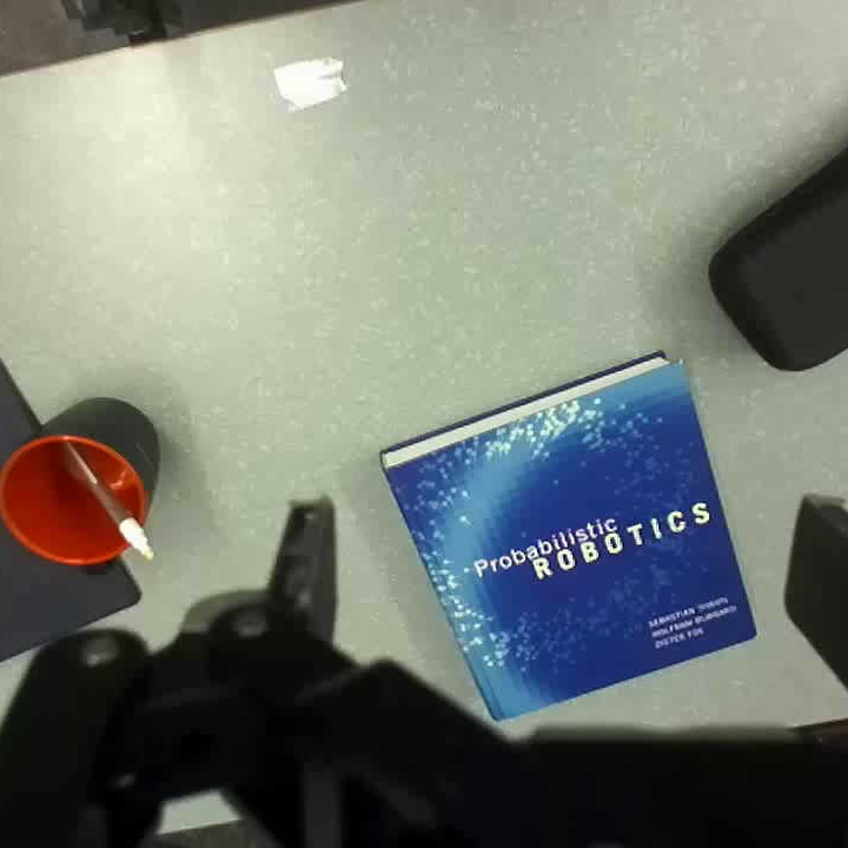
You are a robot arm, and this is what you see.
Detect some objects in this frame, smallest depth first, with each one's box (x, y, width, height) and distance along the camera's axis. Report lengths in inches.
1. white tape piece: [273, 58, 74, 54]; 20.4 in
2. white pen: [64, 442, 90, 117]; 20.9 in
3. blue book: [382, 353, 373, 367]; 23.7 in

